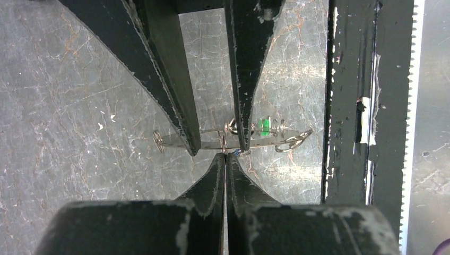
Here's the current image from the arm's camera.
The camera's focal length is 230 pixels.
**Question:** Which side would I find the green tag at <264, 126> on relative to my fingers, left or right?
**Answer:** right

**Question:** What is the remaining forward travel for the fingers to reach the green tag at <264, 126>? No need to be exact. Write numbers in words.
**Answer:** one hundred forty-five millimetres

